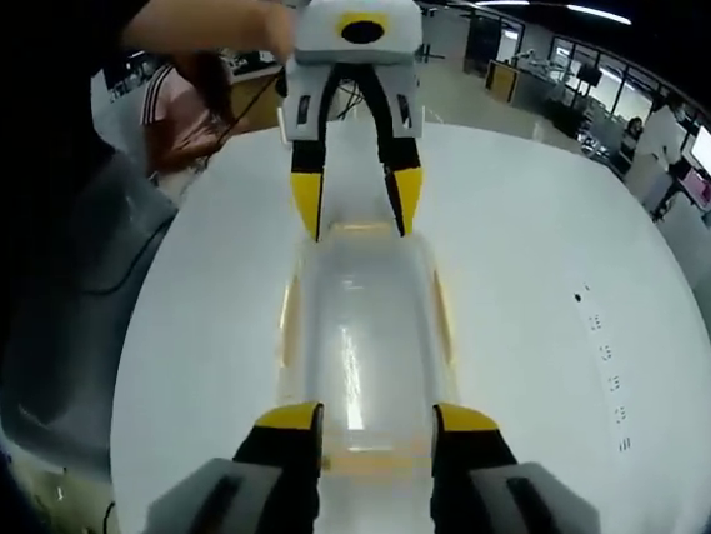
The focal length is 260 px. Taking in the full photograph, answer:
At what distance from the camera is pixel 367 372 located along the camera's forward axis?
219 mm

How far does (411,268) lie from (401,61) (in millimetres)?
209

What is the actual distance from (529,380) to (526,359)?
0.076 ft

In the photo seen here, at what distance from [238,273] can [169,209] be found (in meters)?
0.24

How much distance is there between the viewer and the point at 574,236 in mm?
325

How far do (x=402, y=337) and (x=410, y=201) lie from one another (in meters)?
0.13

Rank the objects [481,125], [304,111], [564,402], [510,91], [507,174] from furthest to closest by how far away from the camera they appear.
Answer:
[510,91] → [481,125] → [507,174] → [564,402] → [304,111]

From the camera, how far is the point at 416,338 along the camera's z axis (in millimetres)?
237

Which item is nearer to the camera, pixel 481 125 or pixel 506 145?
pixel 506 145

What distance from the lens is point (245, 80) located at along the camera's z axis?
4.058 ft

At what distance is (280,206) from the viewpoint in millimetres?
359

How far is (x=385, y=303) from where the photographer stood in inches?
10.29

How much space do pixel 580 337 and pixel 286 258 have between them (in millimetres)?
369

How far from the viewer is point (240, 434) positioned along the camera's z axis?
7.13 inches

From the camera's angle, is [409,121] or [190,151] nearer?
[409,121]

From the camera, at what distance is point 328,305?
0.26 metres

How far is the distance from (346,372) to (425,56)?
21.743ft

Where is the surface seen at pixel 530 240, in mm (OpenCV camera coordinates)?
(249, -40, 315)

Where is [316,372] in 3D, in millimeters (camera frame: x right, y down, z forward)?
(-35, 93, 219)

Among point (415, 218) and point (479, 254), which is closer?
point (479, 254)

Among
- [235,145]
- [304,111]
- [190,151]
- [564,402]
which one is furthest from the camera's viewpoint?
[190,151]

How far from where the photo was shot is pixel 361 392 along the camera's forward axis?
20.8 centimetres

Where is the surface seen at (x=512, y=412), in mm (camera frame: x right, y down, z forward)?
(144, 134, 184)
